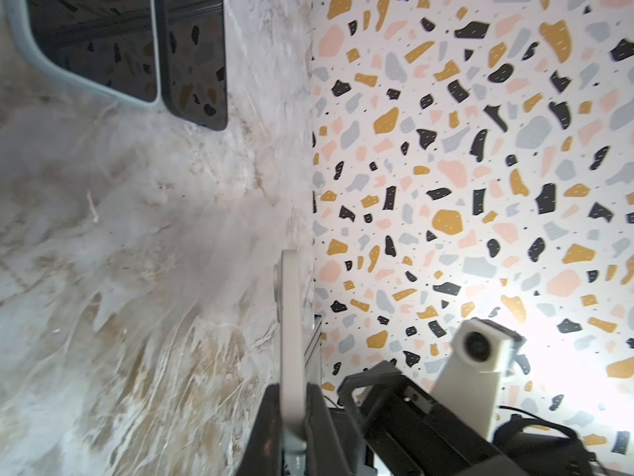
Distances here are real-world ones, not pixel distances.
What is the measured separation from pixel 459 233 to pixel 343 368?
444 millimetres

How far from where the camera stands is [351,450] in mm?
359

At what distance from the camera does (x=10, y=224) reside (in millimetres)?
111

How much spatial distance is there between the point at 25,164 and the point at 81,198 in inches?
1.07

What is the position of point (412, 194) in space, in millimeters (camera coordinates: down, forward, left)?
(-89, 631, -213)

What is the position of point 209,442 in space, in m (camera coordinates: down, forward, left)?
(0.193, 0.254, 0.108)

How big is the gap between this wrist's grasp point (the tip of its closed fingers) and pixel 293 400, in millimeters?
15

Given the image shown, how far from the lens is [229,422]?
0.953 ft

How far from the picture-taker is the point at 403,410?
0.25 metres

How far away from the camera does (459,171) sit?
0.60m

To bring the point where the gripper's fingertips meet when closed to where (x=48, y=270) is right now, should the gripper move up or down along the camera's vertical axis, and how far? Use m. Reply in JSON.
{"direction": "up", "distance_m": 0.040}

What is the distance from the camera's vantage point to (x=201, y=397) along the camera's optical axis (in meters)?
0.24

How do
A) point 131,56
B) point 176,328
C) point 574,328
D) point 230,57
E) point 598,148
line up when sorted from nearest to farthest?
point 131,56
point 176,328
point 230,57
point 598,148
point 574,328

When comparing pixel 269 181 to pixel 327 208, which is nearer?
pixel 269 181

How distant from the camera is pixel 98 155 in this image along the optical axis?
14.9 cm

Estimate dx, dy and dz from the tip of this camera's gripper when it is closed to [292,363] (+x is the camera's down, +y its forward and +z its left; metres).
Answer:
(-0.017, -0.006, 0.000)

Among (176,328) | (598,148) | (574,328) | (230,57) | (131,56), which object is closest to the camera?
(131,56)

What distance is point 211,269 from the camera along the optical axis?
25.4 centimetres

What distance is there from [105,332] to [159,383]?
2.56 inches

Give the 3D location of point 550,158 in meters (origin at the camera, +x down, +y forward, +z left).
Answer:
(-0.143, 0.565, -0.451)

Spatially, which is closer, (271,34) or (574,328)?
(271,34)

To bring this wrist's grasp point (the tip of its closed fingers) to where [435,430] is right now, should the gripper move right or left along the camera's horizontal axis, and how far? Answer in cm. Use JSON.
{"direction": "right", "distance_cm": 10.4}

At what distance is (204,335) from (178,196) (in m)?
0.12

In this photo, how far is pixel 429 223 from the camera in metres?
0.63

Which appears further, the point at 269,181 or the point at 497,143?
the point at 497,143

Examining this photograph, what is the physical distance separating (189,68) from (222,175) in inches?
3.49

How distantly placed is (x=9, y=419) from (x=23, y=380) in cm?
1.6
